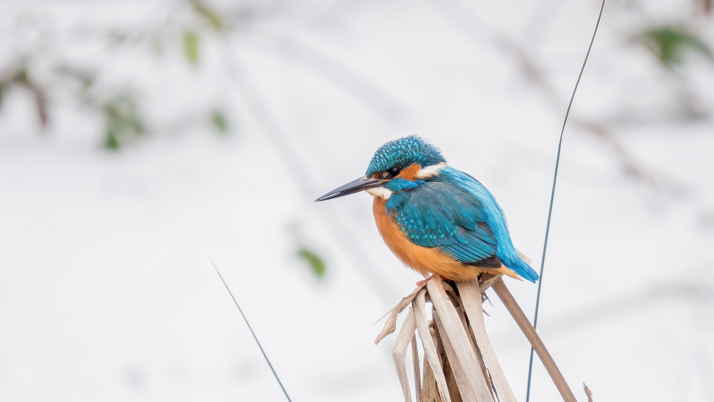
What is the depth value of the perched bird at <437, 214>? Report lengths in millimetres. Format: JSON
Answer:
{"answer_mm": 430}
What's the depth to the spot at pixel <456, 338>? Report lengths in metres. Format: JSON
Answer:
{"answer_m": 0.369}
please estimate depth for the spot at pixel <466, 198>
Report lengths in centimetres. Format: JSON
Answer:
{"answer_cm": 43.0}
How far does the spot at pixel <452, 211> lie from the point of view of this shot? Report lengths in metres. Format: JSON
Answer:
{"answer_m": 0.429}
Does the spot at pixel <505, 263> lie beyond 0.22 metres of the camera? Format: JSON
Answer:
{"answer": true}
